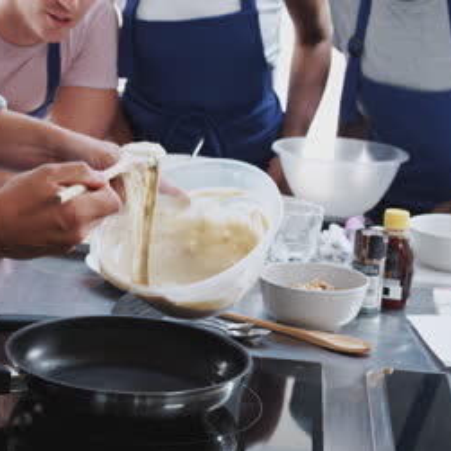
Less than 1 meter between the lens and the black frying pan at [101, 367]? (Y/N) N
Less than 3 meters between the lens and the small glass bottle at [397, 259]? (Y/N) Y
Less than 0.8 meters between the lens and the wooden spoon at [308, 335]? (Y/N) N
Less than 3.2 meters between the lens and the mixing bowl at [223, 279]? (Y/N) Y
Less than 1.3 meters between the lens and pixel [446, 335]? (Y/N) N
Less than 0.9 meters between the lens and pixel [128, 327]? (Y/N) N
